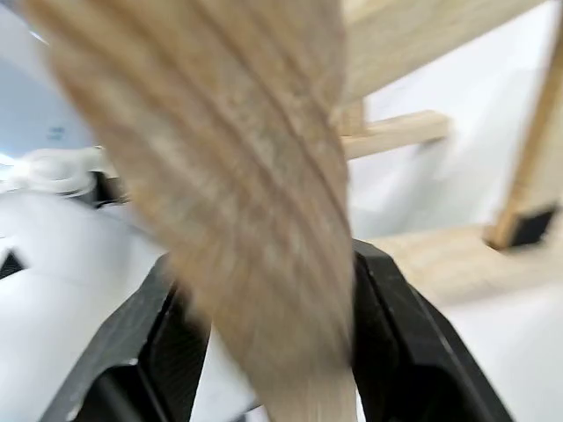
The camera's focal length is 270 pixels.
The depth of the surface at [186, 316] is 6.5 centimeters.
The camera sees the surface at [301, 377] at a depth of 6.2 centimeters.
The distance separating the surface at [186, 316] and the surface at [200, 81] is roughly 5.1 centimeters.
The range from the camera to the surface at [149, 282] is 6.7 centimeters.
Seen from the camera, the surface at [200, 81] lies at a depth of 4.7 centimeters.
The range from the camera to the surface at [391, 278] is 6.2 centimeters.
